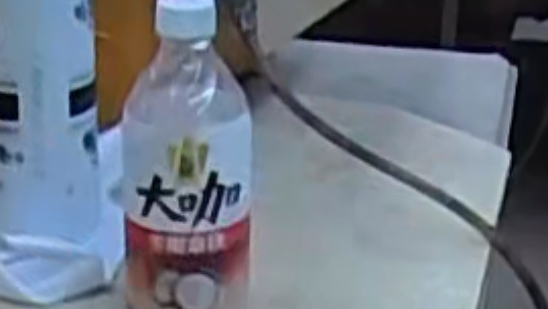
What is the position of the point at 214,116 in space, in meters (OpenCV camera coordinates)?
(-0.031, -0.020, 0.637)

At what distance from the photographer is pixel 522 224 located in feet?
7.34

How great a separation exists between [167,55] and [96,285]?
0.15 meters

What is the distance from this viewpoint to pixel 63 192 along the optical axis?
75.4 centimetres

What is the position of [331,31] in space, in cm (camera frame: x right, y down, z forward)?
(5.5, -11.7, 115.3)

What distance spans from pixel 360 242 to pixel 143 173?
186mm

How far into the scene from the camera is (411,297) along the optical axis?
0.72m

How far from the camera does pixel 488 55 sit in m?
1.12

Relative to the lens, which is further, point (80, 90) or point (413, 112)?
point (413, 112)

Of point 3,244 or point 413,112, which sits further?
point 413,112

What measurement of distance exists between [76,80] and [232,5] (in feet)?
0.43

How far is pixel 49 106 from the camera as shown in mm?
732

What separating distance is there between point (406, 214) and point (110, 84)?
270 mm

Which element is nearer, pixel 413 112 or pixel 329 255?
pixel 329 255

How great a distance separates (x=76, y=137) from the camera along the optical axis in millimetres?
745

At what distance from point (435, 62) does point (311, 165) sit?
0.830ft

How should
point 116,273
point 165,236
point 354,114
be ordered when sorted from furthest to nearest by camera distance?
point 354,114 → point 116,273 → point 165,236

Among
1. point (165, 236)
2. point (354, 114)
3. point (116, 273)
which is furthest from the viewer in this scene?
point (354, 114)

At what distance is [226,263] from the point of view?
2.158ft

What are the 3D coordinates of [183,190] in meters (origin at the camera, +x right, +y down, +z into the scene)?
(-0.046, 0.018, 0.636)

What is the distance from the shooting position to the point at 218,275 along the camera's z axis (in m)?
0.66

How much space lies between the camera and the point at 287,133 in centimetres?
88.1

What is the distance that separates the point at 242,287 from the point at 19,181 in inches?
6.72
